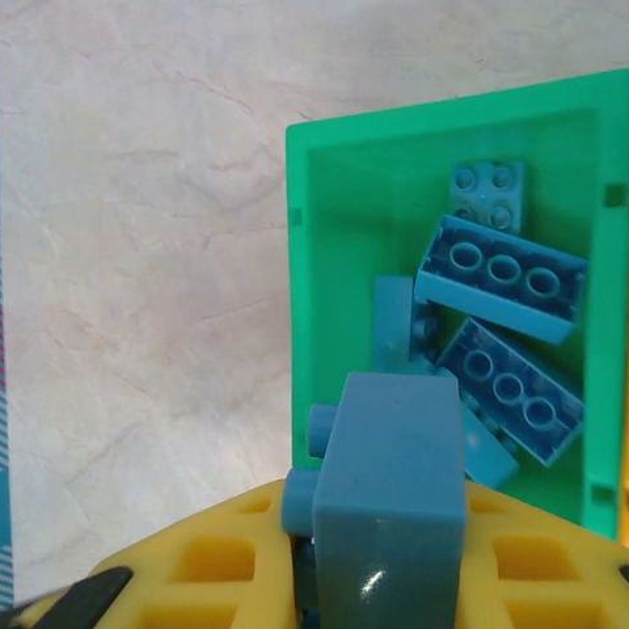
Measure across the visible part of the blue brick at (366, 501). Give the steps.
Physical size ≈ 1.9 cm
Opposite edges: (312, 501), (465, 501)
Size in pixels = 465 − 312 = 153 px
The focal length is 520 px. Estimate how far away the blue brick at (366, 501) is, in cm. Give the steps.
Distance = focal length × physical size / size in pixels = 520 × 1.9 / 153 = 6.5 cm
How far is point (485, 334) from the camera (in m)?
0.225
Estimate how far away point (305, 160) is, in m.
0.193
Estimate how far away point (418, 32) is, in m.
0.249
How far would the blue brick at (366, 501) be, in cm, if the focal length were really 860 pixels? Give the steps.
Distance = focal length × physical size / size in pixels = 860 × 1.9 / 153 = 10.7 cm
